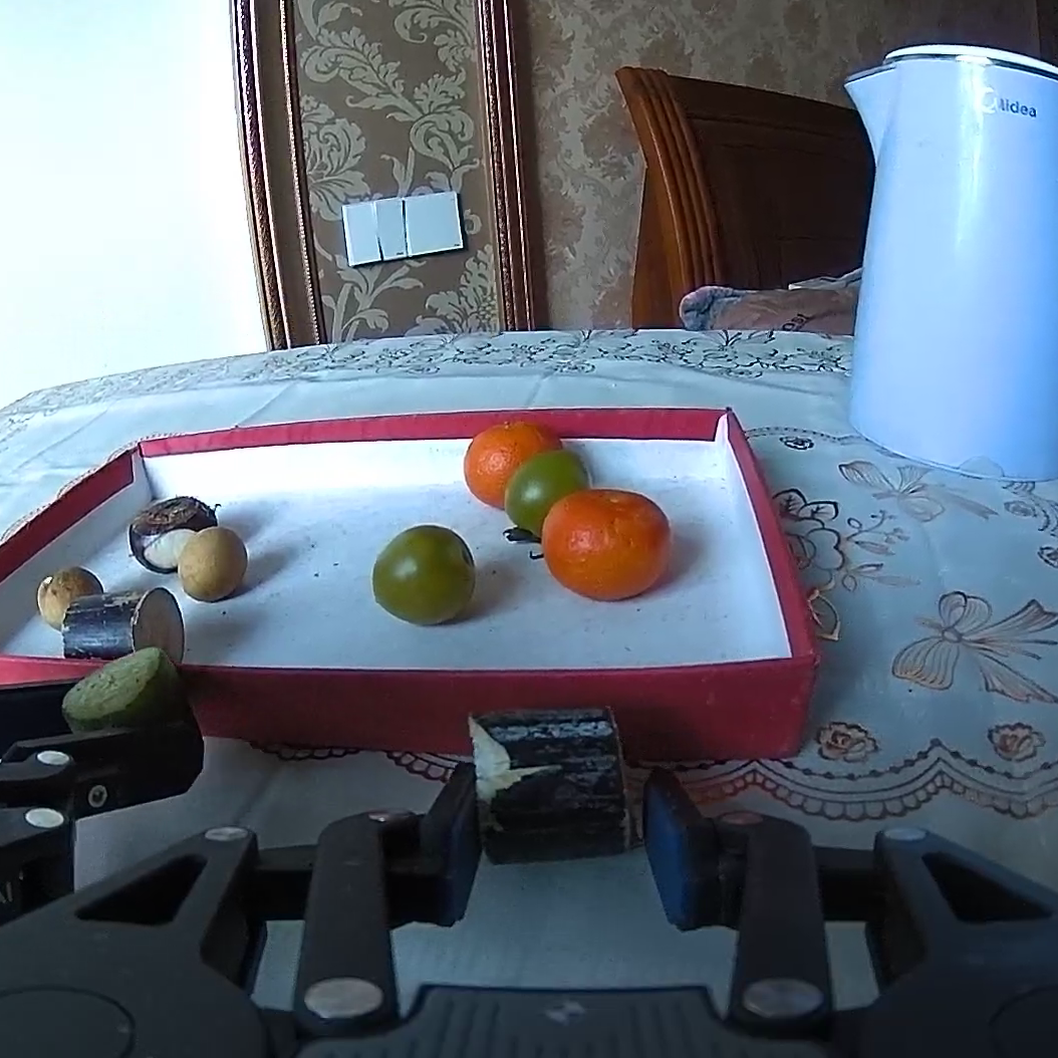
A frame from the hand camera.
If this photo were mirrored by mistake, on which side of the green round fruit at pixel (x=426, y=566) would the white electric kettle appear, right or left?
left

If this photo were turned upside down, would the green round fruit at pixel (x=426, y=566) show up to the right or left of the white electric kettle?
right

